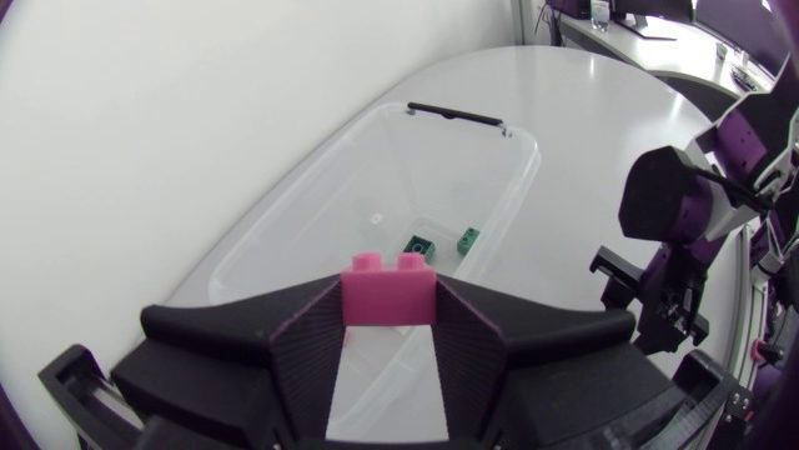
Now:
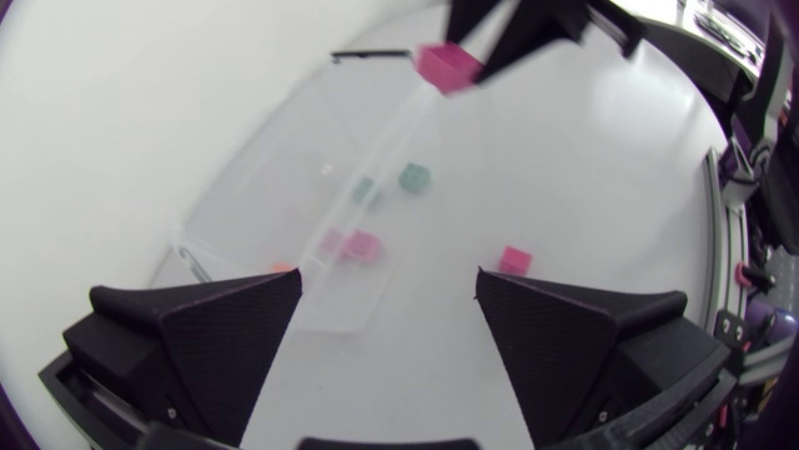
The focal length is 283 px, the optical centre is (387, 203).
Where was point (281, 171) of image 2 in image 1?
[325, 212]
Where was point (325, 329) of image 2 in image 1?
[365, 389]
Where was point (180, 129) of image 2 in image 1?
[218, 149]
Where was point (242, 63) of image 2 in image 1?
[292, 87]
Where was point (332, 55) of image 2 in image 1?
[408, 106]
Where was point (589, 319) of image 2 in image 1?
on the gripper
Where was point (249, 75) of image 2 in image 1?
[297, 102]
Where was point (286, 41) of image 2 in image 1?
[338, 71]
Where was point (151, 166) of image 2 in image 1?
[183, 183]
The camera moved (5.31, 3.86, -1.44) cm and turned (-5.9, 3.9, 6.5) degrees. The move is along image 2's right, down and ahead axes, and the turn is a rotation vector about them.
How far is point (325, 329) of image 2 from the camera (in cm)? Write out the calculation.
In image 1: (365, 389)
Lens distortion: too large to triangulate
Estimated depth: about 31.7 cm
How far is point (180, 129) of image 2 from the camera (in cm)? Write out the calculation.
In image 1: (218, 149)
Lens distortion: too large to triangulate
Estimated depth: about 44.8 cm
